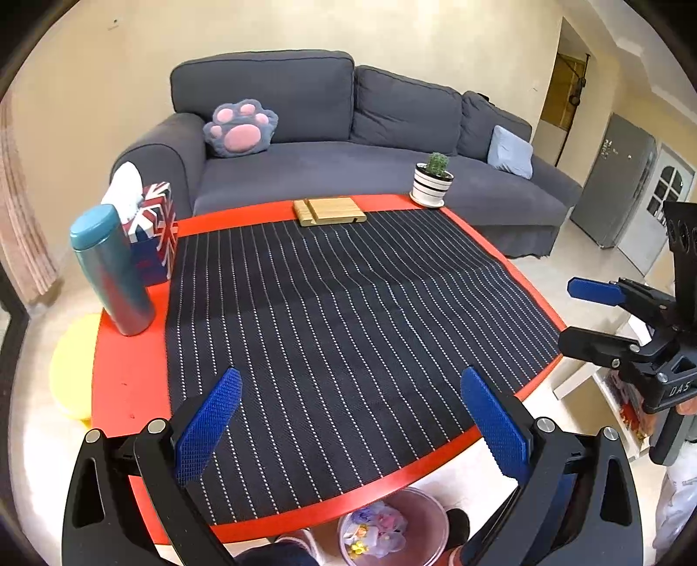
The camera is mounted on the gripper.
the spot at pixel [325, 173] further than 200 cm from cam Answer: no
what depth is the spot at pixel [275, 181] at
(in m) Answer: 0.677
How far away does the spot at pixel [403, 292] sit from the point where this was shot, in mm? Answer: 377
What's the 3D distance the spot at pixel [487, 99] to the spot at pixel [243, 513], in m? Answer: 2.210
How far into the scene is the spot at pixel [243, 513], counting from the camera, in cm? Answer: 15.9
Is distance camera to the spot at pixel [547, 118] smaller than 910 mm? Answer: no
